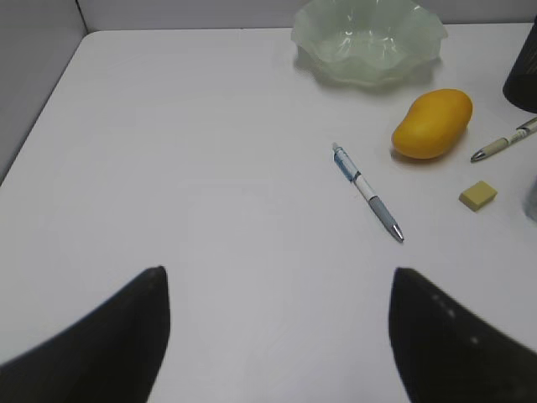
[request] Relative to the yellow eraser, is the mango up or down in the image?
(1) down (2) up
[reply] (2)
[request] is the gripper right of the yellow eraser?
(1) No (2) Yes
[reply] (1)
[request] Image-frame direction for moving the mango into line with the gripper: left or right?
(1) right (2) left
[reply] (2)
